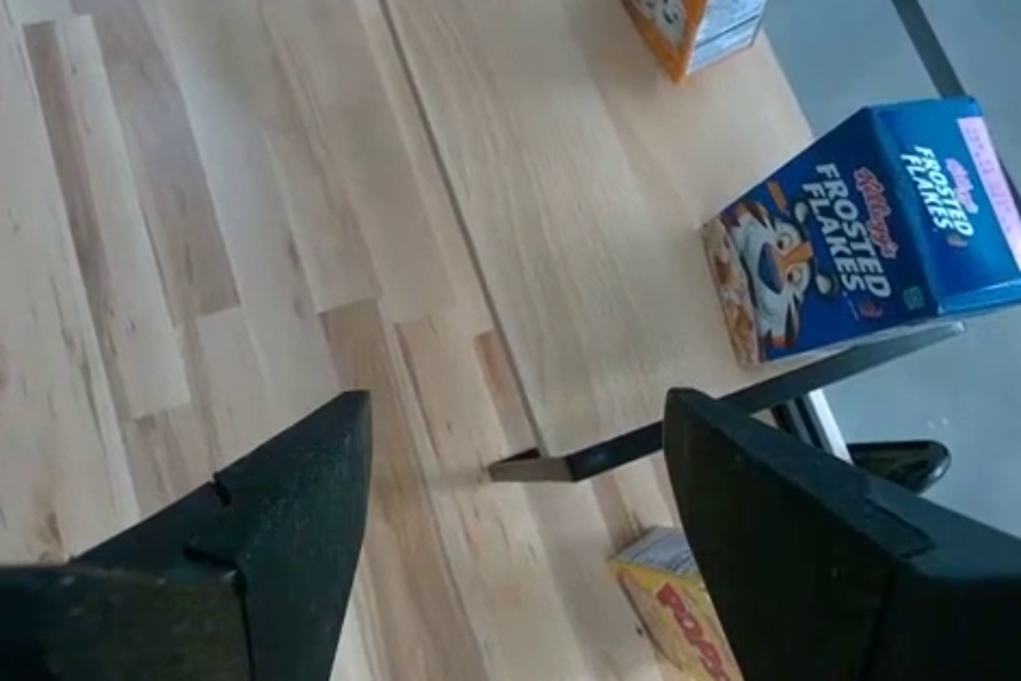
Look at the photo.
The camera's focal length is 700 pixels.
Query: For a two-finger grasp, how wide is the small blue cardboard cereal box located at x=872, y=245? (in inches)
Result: 2.9 inches.
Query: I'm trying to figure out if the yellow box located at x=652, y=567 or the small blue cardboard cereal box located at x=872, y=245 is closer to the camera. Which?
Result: The small blue cardboard cereal box.
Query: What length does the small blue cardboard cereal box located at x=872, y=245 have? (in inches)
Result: 4.9 inches.
